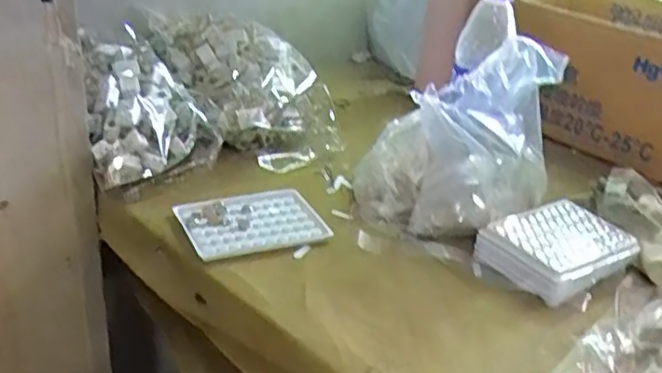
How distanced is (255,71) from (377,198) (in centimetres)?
31.9

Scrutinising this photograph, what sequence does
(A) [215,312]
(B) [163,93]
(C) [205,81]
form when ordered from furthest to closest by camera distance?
(C) [205,81], (B) [163,93], (A) [215,312]

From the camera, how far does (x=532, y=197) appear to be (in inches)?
27.46

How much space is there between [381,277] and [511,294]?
12.1 centimetres

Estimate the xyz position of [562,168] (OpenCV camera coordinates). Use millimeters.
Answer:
(316, -25, 898)

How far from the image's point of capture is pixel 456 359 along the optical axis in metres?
0.507

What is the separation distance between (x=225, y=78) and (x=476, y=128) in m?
0.390

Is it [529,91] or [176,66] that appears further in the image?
[176,66]

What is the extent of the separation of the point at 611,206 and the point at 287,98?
396mm

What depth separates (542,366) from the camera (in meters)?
0.505

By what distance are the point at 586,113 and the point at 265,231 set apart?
51.7 cm

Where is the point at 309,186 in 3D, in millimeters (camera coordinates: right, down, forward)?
(-26, -1, 770)

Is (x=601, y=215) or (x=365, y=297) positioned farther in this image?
(x=601, y=215)

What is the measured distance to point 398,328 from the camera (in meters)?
0.532

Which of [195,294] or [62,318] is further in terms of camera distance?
[62,318]

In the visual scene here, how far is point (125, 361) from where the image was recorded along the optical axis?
1.091 m

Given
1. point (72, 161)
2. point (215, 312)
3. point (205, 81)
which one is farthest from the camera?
point (205, 81)

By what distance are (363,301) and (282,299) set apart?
0.068 metres

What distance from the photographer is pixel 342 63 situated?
1345 millimetres

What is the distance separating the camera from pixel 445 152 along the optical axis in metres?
0.689

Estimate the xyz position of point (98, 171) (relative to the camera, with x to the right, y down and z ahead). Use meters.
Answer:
(-0.233, -0.015, 0.659)

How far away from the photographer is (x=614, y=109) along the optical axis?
2.870ft

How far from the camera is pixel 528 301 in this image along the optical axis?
590 millimetres
